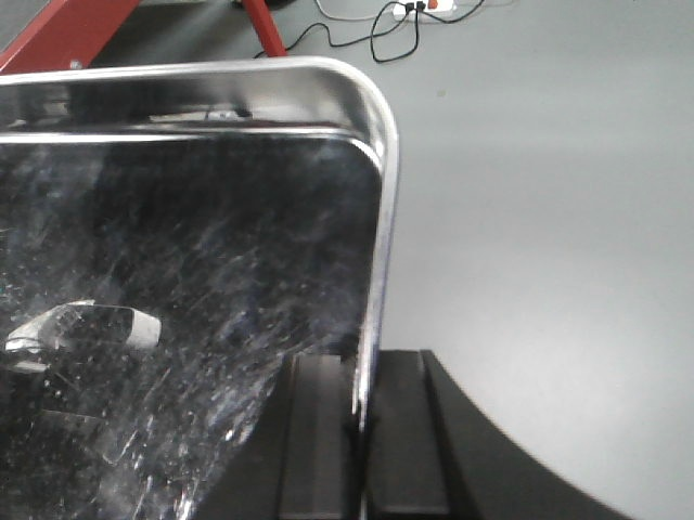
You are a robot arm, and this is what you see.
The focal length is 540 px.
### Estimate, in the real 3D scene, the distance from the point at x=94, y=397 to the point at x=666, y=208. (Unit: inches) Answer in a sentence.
I'd say 52.8 inches.

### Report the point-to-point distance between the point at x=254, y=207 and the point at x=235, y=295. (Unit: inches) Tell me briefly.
Roughly 1.5 inches in a straight line.

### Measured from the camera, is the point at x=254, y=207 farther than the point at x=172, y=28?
No.

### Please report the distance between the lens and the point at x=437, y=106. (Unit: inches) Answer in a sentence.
I'd say 65.1 inches.

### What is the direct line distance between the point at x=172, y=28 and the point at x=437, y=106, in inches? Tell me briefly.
Around 54.6 inches, point to point.

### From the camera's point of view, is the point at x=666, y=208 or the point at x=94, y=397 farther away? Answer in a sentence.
The point at x=666, y=208 is farther.

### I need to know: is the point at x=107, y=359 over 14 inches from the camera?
No.

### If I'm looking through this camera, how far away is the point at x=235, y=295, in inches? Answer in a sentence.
That's 8.4 inches.

